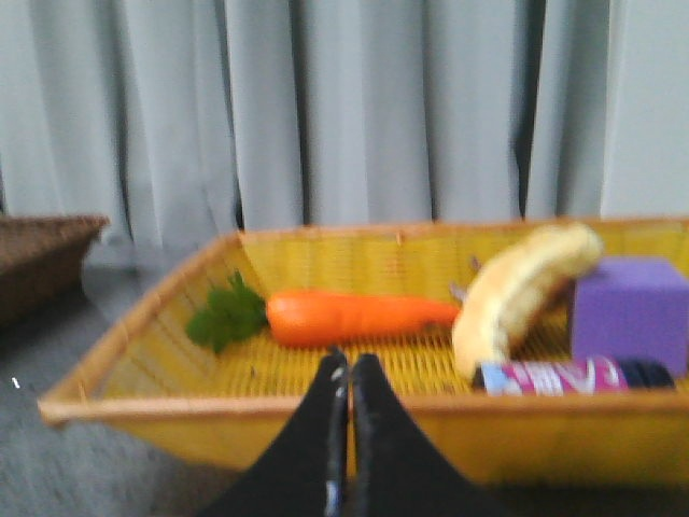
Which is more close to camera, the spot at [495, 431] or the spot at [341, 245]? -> spot at [495, 431]
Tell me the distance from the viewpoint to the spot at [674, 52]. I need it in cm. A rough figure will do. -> 55
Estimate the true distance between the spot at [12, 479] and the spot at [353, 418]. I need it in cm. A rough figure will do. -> 25
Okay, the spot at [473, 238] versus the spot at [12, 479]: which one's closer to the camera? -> spot at [12, 479]
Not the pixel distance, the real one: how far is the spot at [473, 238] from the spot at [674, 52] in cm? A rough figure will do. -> 32
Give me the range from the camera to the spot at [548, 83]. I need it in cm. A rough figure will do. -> 58
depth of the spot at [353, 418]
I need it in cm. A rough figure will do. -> 9
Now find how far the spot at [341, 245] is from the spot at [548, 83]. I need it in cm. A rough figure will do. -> 31
